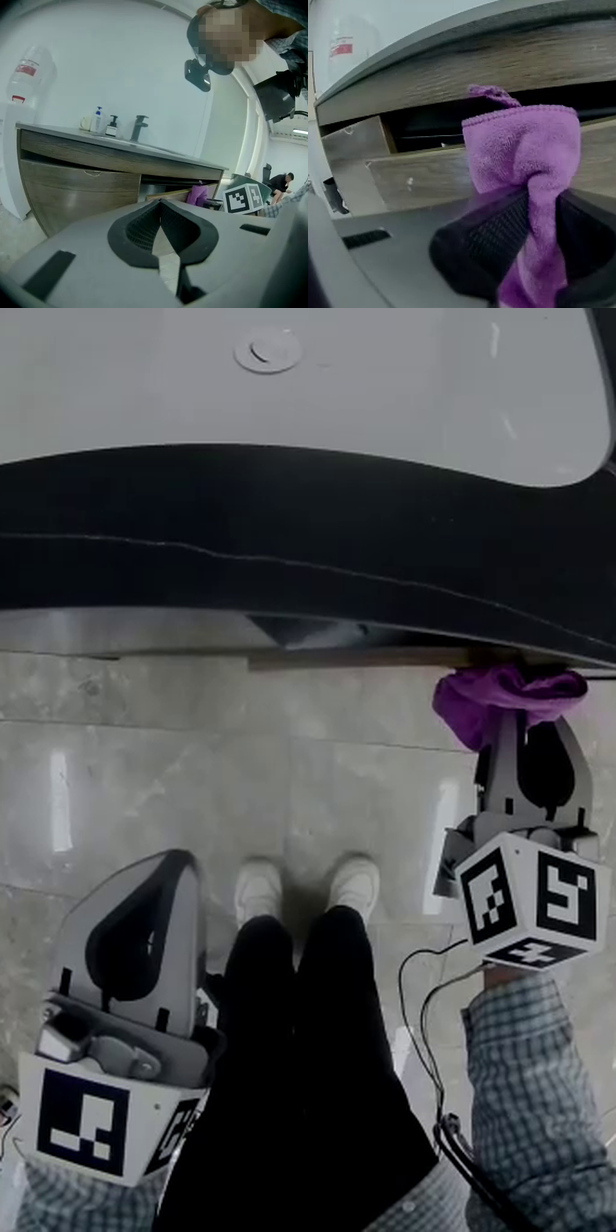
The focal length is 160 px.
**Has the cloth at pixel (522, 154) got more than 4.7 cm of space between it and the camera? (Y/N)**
Y

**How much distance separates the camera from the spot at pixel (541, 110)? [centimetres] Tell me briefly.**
The spot at pixel (541, 110) is at a depth of 9.1 cm.

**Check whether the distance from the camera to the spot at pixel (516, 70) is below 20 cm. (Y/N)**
Y

